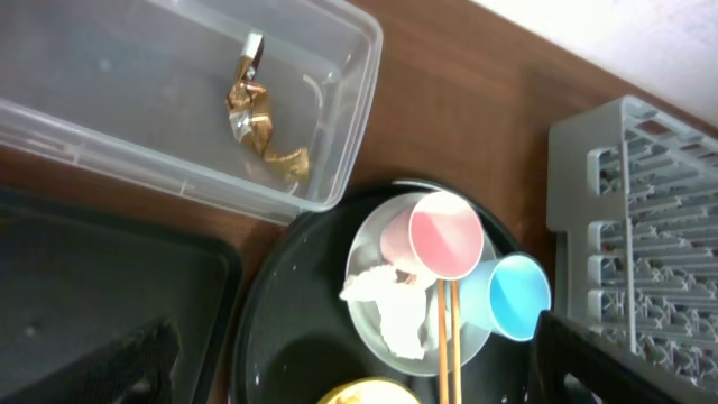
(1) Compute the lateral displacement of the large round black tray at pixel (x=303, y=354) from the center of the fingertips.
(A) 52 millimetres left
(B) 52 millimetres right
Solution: (A)
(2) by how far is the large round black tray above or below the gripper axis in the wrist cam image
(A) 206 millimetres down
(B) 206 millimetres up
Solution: (A)
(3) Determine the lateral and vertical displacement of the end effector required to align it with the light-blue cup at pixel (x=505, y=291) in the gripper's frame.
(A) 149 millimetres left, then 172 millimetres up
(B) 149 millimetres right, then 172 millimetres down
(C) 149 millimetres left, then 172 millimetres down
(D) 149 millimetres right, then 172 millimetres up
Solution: (B)
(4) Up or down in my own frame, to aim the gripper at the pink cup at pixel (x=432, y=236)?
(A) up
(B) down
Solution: (B)
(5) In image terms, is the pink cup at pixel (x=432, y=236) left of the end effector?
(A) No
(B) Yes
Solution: (A)
